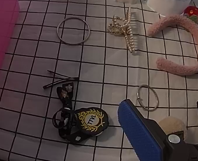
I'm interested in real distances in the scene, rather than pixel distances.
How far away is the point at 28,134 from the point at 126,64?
0.750ft

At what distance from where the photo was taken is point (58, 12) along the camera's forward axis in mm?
389

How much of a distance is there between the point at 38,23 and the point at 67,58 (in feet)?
0.366

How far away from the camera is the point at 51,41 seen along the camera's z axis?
36.0cm

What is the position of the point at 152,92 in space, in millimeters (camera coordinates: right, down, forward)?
(110, 26, 352)

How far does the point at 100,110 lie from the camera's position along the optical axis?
0.322 m

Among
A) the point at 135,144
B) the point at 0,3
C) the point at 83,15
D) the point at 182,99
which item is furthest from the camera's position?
the point at 83,15

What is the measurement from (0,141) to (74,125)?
0.136m

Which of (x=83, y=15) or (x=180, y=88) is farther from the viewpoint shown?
(x=83, y=15)

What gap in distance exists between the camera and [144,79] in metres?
0.358

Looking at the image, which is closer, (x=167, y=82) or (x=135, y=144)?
(x=135, y=144)

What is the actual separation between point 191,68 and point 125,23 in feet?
0.575

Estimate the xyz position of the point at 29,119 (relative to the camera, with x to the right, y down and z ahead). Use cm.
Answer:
(-12.0, 7.4, 30.2)

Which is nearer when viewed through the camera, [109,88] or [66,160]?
[66,160]

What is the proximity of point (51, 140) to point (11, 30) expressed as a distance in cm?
24.7

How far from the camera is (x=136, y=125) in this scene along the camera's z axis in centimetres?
9.8

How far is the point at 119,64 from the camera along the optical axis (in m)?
0.361

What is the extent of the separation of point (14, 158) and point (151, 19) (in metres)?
0.418

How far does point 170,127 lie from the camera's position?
0.960ft

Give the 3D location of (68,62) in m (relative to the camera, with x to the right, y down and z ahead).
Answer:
(-0.060, -0.035, 0.349)

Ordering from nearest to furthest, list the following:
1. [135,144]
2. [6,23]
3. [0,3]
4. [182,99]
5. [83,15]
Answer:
[135,144], [0,3], [6,23], [182,99], [83,15]

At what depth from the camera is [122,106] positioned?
11.7cm

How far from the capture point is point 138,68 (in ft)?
1.192
